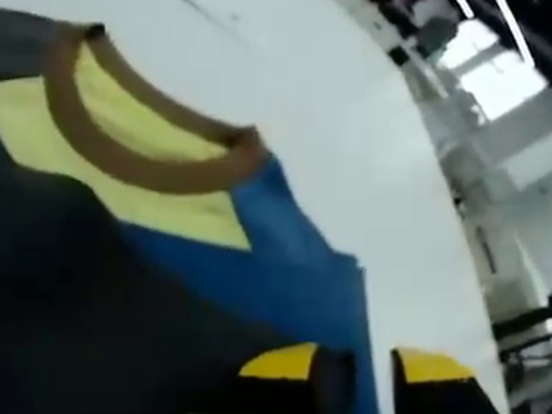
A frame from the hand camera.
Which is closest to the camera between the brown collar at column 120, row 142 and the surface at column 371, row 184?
It looks like the brown collar at column 120, row 142 is nearer.
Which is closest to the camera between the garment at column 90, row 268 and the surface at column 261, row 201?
It looks like the garment at column 90, row 268 is nearer.
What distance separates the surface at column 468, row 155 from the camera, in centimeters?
I'd estimate 282.0 centimeters.
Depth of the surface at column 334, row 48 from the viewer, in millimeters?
Approximately 463 millimeters.
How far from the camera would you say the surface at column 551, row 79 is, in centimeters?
364.4 centimeters or so.
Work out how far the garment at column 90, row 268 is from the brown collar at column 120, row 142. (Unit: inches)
~2.4 inches
